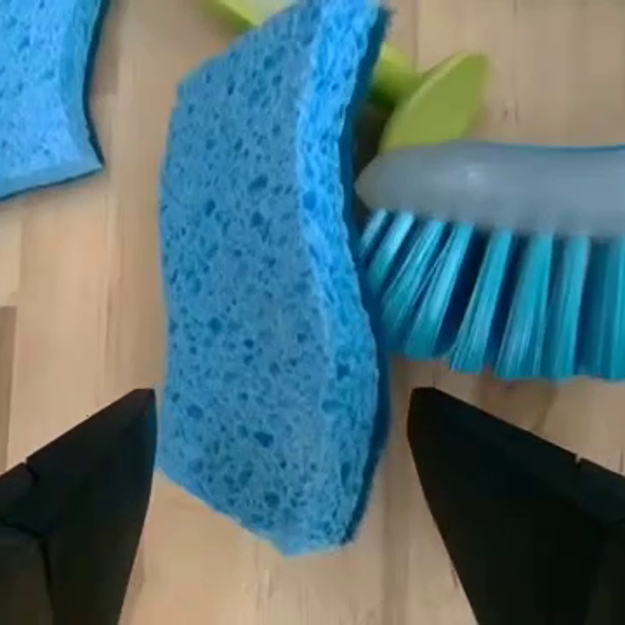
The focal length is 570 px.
Q1. If the image were mistakenly rotated a full 360 degrees, which side of centre would the blue sponge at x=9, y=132 land on, left or right?
A1. Left.

Q2. Drag the blue sponge horizontally toward the nearest side edge of the frame. Which of its sides is at the back, right or left?
A2. Right.

